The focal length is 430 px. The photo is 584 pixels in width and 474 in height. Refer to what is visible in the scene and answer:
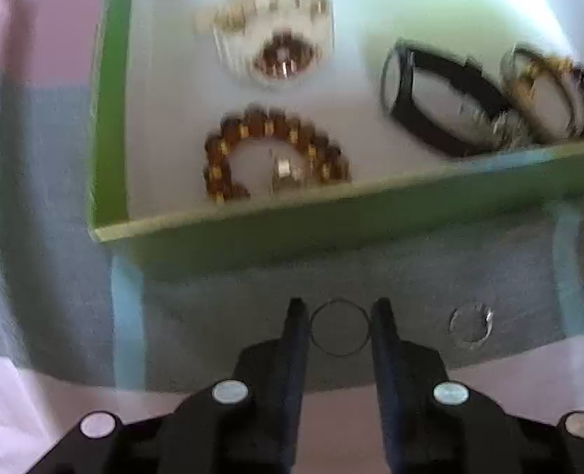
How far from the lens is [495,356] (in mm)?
177

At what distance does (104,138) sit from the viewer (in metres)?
0.14

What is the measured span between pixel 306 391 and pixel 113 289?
95 mm

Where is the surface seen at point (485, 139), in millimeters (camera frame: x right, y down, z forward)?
(93, -46, 191)

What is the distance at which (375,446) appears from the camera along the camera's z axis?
6.54 inches

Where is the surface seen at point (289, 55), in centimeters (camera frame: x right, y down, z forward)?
(-0.2, -8.7, 19.6)

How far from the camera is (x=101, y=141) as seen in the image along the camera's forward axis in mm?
133

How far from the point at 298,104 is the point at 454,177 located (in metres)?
0.11

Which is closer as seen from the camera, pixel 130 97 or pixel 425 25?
pixel 130 97

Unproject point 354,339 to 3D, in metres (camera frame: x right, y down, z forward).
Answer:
(0.026, 0.044, 0.180)

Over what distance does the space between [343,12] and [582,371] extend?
0.785ft

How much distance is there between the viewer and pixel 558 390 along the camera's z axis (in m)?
0.17

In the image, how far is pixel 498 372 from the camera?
0.572ft

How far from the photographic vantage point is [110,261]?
187 millimetres

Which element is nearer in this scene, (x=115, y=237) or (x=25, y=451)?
(x=115, y=237)

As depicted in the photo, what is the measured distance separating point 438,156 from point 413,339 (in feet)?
0.30

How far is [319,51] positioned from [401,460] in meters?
0.18

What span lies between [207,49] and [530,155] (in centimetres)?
17.7

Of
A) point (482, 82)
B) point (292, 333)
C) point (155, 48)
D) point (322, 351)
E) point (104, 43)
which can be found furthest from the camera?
point (155, 48)

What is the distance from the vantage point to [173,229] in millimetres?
122

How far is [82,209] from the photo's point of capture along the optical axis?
0.637 ft

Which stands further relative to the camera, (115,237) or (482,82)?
(482,82)

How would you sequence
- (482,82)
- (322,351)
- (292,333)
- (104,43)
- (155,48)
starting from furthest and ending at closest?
(155,48)
(482,82)
(322,351)
(104,43)
(292,333)
